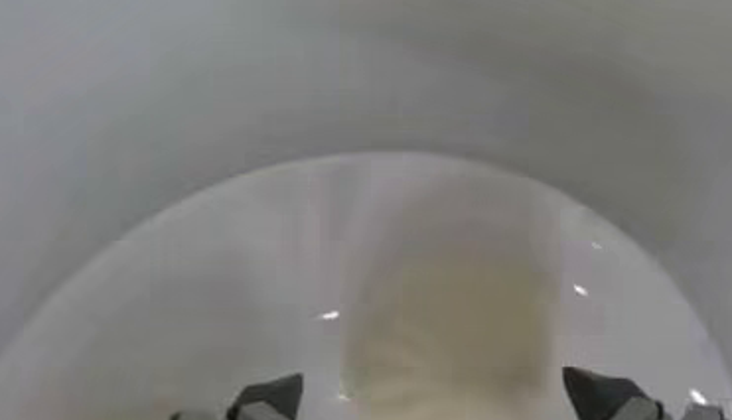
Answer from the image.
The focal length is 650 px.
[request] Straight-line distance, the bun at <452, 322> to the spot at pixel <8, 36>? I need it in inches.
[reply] 7.5
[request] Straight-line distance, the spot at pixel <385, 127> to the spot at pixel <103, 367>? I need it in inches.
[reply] 5.3
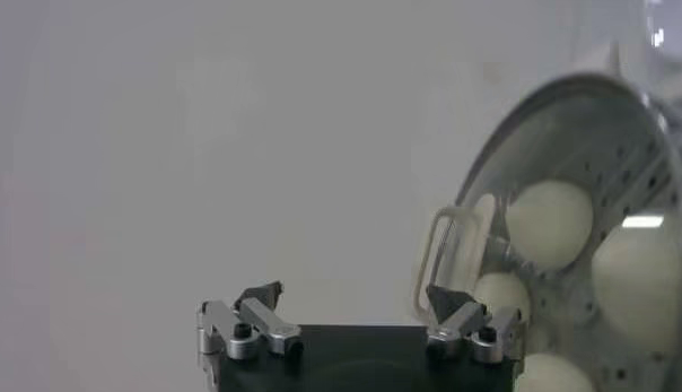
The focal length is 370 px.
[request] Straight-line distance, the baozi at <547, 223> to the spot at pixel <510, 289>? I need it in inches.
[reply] 2.9
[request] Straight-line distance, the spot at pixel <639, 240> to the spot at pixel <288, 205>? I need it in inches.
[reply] 17.7
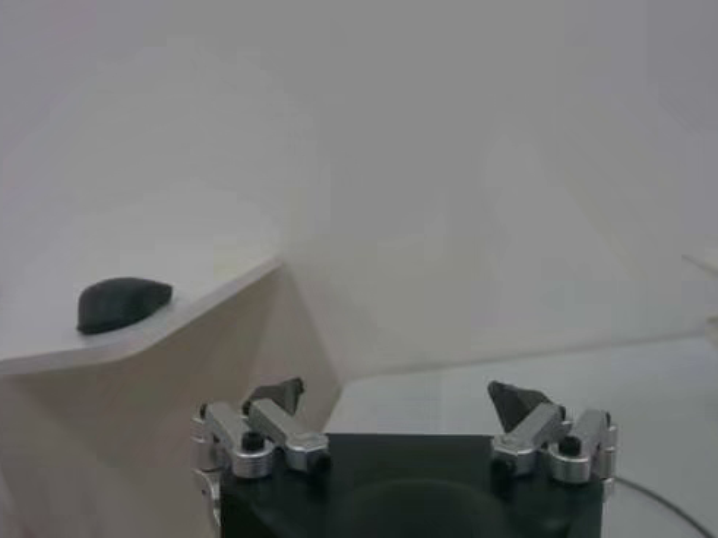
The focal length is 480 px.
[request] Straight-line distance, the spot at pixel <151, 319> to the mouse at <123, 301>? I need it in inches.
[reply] 1.1
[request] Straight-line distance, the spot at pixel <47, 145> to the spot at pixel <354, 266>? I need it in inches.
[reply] 19.6
